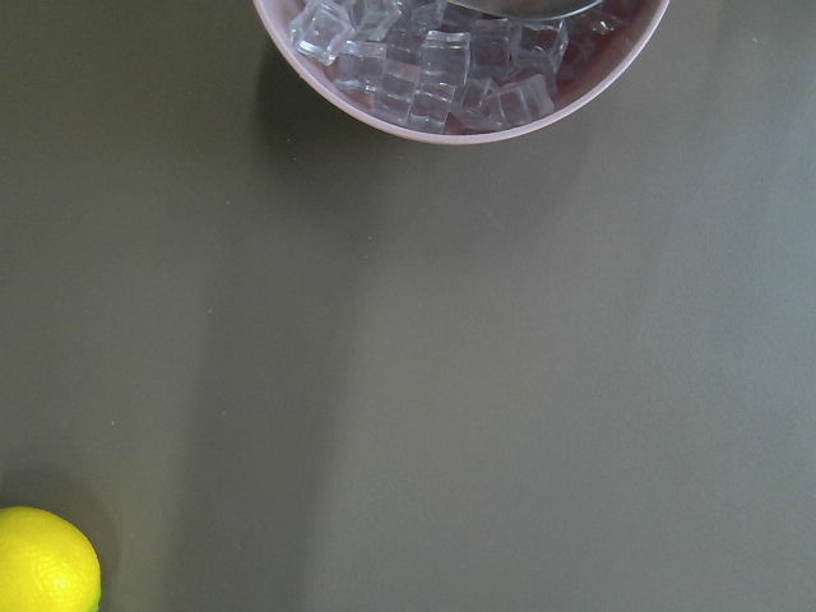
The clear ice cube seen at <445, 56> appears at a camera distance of 30.6 cm.
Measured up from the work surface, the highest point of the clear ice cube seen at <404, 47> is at 5.3 cm.
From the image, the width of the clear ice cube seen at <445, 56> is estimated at 2.4 cm.
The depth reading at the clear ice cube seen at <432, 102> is 31.1 cm.
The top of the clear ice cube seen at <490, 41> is 6.2 cm above the work surface.
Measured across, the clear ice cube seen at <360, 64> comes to 2.4 cm.
